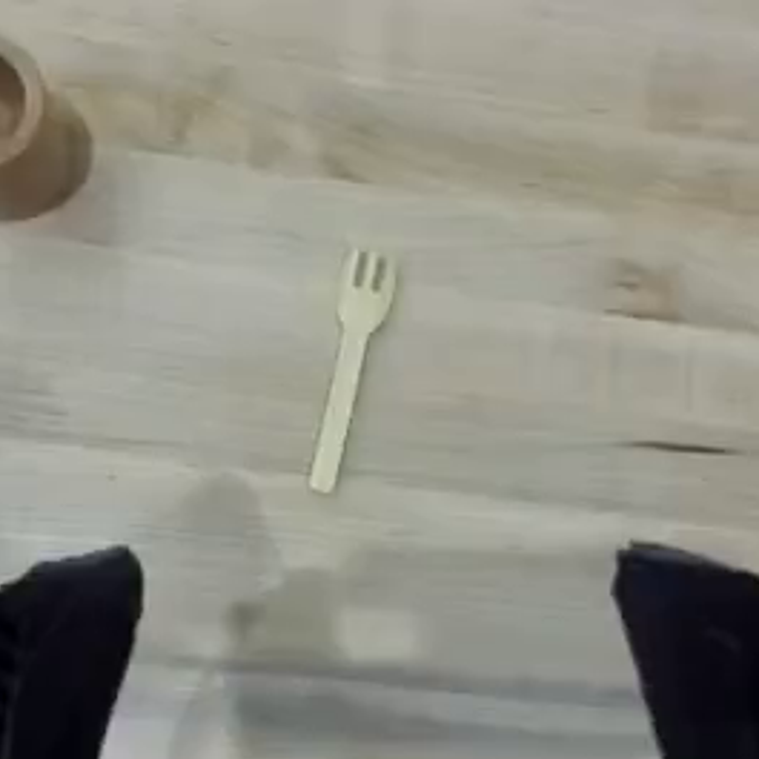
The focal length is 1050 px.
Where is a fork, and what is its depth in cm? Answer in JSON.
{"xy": [368, 287], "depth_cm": 47.1}
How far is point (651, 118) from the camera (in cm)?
49.6
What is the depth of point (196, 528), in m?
0.46
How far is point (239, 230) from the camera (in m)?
0.47
